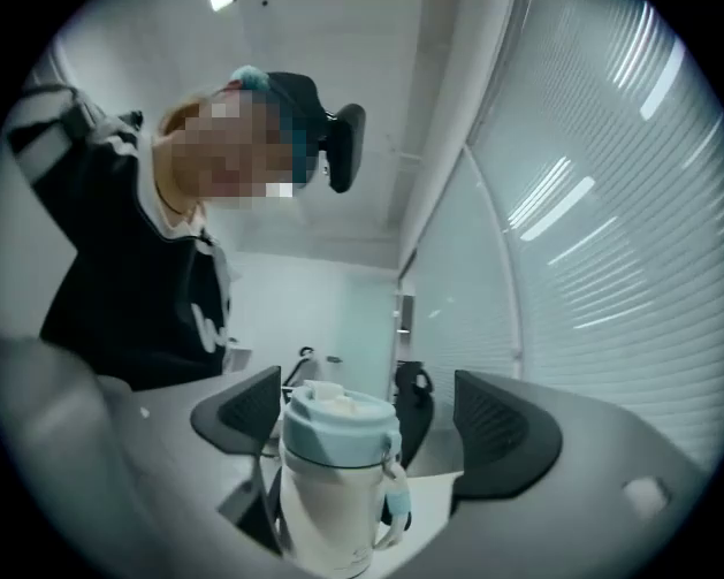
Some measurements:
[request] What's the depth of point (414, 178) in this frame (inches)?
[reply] 89.9in
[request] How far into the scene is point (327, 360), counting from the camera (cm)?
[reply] 230.7cm
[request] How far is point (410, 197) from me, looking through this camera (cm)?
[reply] 260.4cm
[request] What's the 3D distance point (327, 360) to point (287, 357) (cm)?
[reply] 62.9cm
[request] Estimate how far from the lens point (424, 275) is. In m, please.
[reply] 1.549m
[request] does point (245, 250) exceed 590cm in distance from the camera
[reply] No
